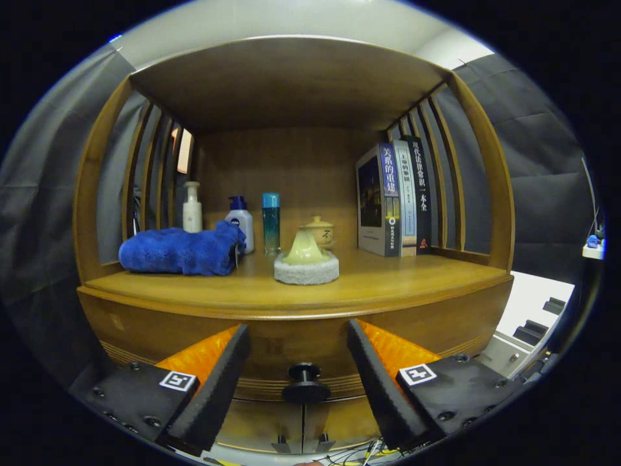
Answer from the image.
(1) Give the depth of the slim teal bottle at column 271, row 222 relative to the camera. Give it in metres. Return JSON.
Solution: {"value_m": 0.461}
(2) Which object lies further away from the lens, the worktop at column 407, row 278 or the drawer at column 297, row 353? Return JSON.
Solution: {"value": "worktop"}
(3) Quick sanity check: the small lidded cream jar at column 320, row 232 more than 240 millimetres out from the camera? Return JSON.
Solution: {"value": true}
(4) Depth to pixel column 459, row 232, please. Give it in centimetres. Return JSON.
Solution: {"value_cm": 30.1}
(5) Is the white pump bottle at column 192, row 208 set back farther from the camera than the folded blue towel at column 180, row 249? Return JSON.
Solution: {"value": true}
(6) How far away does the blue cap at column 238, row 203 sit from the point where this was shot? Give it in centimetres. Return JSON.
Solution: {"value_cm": 45.4}
